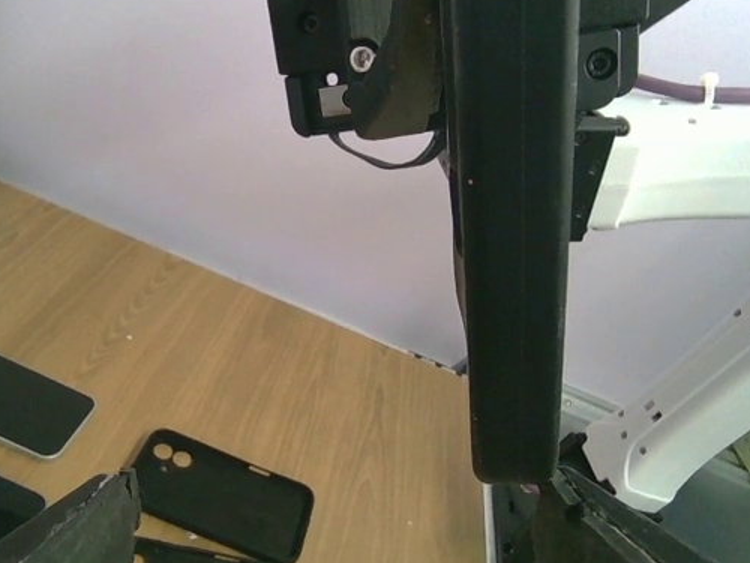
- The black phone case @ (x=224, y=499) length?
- around 15.0 cm
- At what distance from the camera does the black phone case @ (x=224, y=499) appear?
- around 48.1 cm
